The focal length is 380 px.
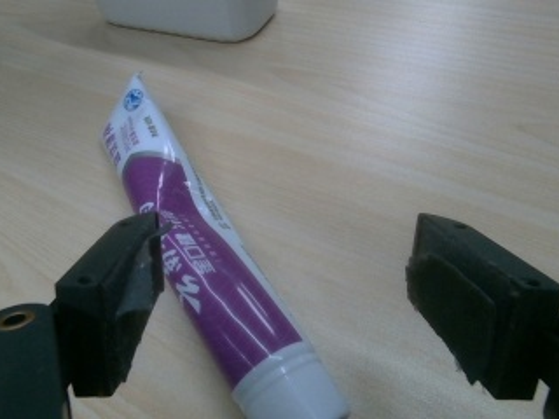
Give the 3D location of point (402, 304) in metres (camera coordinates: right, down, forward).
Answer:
(0.050, 0.039, 0.158)

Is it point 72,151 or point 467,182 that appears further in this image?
point 72,151

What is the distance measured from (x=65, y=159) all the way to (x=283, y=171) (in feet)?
0.423

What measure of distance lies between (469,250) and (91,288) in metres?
0.073

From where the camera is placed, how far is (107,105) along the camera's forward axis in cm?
24.3

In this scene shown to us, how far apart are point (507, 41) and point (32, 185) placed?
31.7 centimetres

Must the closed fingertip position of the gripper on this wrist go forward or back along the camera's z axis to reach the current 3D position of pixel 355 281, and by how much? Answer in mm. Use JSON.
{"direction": "forward", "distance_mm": 51}

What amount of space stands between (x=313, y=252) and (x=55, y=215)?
0.441 feet

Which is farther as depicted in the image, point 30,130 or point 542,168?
point 30,130

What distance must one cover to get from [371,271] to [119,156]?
5.03 inches

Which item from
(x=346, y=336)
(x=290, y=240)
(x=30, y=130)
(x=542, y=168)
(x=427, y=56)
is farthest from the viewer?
(x=427, y=56)

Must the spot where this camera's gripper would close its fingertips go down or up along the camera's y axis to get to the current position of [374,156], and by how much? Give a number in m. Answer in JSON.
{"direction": "up", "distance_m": 0.037}

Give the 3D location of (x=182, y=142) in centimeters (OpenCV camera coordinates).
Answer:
(-5.7, -4.0, 21.9)

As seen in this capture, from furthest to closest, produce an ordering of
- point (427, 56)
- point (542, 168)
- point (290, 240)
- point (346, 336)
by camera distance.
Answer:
point (427, 56) > point (542, 168) > point (290, 240) > point (346, 336)

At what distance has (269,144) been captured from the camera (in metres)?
0.216

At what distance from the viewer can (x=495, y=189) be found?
192 millimetres

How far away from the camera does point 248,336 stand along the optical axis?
0.116 metres

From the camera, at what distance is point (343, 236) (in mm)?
178

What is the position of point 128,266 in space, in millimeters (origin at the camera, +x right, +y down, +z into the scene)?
(-30, 11, 73)

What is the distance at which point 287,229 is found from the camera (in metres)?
0.181

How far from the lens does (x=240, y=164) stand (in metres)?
0.207

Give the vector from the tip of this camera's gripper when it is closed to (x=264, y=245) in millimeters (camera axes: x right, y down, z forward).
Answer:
(-7, 8, 63)

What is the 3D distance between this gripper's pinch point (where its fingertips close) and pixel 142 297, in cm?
4.5

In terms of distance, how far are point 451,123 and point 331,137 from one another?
68mm

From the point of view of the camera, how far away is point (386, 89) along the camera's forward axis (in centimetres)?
24.1

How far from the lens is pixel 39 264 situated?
6.76 inches

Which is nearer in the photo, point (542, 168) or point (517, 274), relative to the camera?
point (517, 274)
